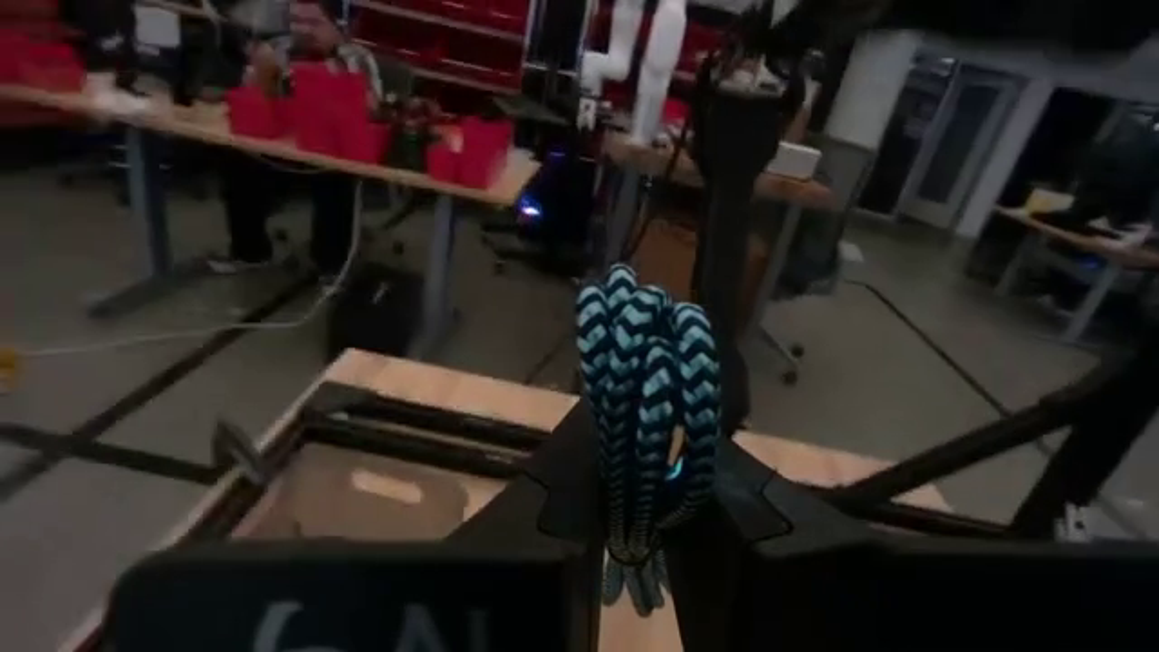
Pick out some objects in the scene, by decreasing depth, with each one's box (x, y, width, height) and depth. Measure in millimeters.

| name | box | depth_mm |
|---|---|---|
| red plastic bin | [18, 40, 67, 52] | 2067 |
| red plastic bin | [226, 87, 60, 52] | 1977 |
| red plastic bin | [426, 141, 36, 42] | 1971 |
| red plastic bin | [458, 118, 56, 70] | 1958 |
| red plastic bin | [339, 121, 52, 44] | 1953 |
| red plastic bin | [290, 63, 83, 96] | 1935 |

